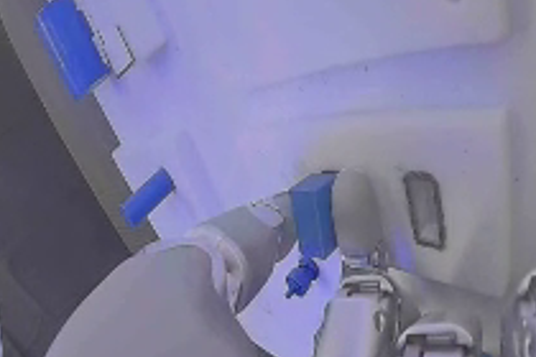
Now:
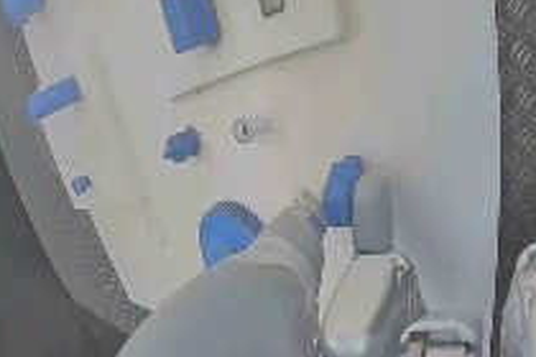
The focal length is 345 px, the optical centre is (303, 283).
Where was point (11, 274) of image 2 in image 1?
[89, 253]
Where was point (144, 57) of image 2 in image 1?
[254, 187]
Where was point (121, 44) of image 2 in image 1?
[221, 159]
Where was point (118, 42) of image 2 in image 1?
[217, 155]
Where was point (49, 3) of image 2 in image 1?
[119, 75]
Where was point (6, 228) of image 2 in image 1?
[80, 211]
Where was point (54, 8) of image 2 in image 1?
[126, 83]
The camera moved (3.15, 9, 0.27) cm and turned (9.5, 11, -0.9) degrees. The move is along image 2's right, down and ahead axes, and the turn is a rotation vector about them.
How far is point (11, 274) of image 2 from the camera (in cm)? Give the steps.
In image 1: (89, 253)
Lens distortion: too large to triangulate
Depth by eye ≈ 88.4 cm
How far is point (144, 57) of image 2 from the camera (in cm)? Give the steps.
In image 1: (254, 187)
Lens distortion: too large to triangulate
Depth by eye ≈ 16.6 cm
